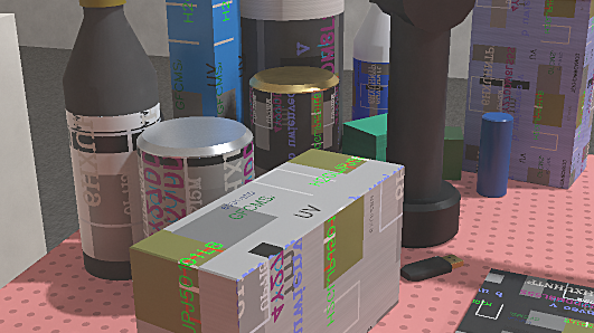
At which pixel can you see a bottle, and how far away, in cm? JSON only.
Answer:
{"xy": [107, 127], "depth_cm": 51.5}

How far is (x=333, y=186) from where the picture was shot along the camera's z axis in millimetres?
459

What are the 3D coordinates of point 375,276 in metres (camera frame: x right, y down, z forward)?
(0.047, 0.066, 0.483)

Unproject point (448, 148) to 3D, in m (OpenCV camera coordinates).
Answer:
(0.132, -0.016, 0.719)

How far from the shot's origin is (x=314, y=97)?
1.869 feet

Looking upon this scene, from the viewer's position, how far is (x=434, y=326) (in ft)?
1.630

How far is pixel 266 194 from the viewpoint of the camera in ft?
1.469

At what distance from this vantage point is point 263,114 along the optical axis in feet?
1.899

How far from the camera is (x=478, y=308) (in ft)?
1.619

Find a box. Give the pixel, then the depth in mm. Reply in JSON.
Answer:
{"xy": [265, 291], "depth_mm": 377}

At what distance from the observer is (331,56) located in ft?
2.120

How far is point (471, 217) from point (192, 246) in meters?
0.326

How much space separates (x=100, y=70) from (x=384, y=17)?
32.3cm

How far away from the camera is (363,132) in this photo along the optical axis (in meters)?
0.666

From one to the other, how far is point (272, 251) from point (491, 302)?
183 millimetres

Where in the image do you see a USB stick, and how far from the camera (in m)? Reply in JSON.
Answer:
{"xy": [430, 267], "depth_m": 0.554}
